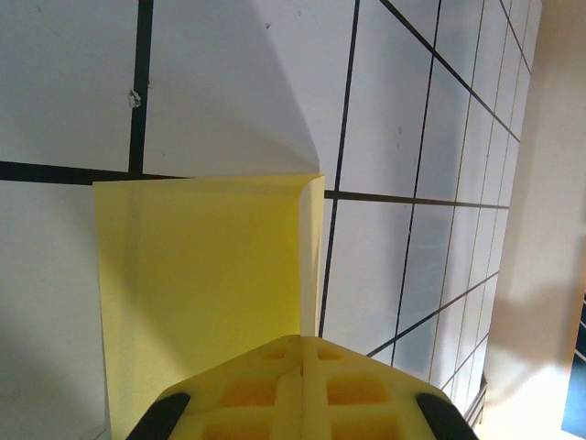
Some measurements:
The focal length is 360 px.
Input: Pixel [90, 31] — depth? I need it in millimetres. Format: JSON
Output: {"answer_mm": 84}
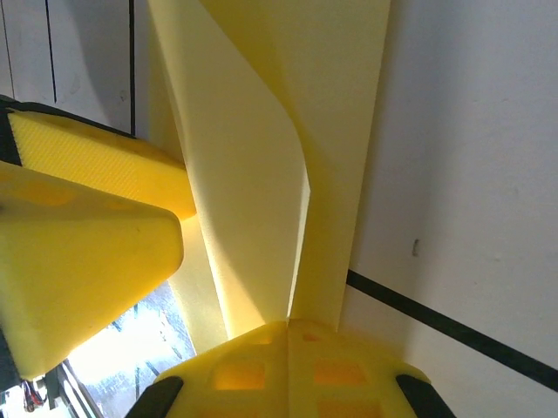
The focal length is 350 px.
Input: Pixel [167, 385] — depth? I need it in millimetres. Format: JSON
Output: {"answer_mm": 61}
